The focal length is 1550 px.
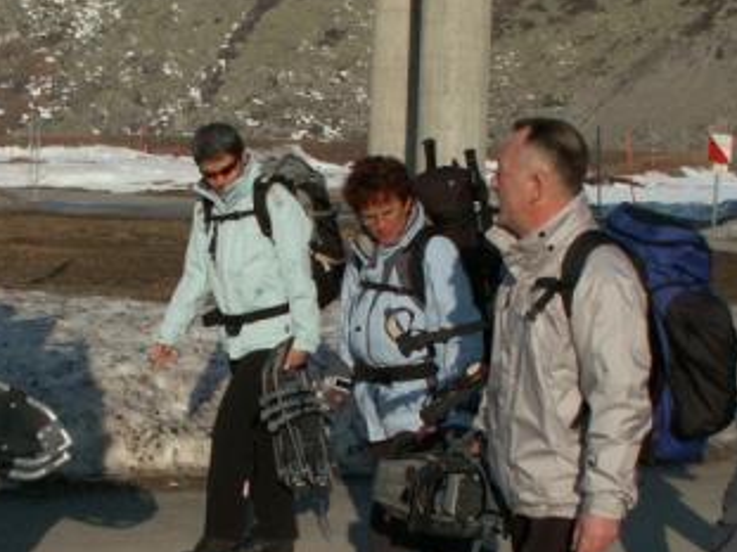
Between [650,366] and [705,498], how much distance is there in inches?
169

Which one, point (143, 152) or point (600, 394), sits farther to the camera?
point (143, 152)

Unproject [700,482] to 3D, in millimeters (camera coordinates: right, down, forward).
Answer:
(1827, 1141, 8637)

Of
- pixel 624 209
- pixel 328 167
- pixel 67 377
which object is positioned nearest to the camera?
pixel 624 209

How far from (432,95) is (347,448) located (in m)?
13.9

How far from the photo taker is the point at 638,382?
13.2ft

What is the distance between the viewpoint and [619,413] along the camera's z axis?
3986 mm

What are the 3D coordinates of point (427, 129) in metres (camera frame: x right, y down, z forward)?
(0.83, -2.08, 22.42)

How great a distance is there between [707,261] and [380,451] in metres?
1.59

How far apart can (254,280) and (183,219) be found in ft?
84.6

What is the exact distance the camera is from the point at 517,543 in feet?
14.2

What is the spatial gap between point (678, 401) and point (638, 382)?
1.00 feet

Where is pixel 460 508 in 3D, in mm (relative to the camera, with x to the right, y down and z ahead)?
(269, 675, 4495)

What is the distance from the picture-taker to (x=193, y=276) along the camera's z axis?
21.8 ft

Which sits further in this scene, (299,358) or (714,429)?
(299,358)

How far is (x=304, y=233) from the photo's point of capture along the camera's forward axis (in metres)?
6.40

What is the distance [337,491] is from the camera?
8.00 metres

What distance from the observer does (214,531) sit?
647 cm

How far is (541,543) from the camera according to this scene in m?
4.18

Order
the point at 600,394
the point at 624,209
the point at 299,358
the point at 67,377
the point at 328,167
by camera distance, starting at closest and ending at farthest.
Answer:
the point at 600,394 → the point at 624,209 → the point at 299,358 → the point at 67,377 → the point at 328,167

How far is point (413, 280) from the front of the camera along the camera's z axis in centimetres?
550

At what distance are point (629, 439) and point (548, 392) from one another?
26 cm

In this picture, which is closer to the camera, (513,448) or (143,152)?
(513,448)
